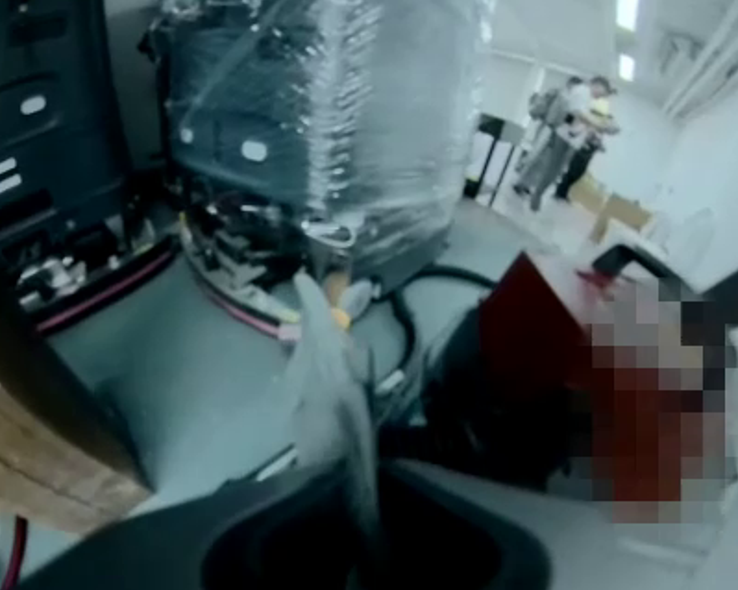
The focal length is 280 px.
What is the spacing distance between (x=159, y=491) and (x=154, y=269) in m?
0.59

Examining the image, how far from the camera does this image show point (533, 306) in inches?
5.97

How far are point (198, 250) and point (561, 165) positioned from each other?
339.7 cm

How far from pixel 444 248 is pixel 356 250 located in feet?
1.65

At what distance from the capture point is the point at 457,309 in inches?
31.84

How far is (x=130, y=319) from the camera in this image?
1.842 feet

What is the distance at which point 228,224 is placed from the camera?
588mm

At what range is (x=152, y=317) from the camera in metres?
0.58

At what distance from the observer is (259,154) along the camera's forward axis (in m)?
0.43

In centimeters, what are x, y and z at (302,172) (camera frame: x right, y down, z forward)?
(-10.6, -19.9, 43.1)

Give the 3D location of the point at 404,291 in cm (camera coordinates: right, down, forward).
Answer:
(10.4, -1.2, 82.2)

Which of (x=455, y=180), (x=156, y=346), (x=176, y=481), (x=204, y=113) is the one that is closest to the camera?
(x=176, y=481)

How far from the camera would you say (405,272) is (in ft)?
2.52

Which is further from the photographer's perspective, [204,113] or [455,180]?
[455,180]

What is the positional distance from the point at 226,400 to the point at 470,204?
165.0cm

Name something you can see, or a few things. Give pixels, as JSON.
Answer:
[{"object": "dust bag", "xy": [328, 407]}]

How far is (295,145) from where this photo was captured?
1.326 feet

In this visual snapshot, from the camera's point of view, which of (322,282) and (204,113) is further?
(322,282)
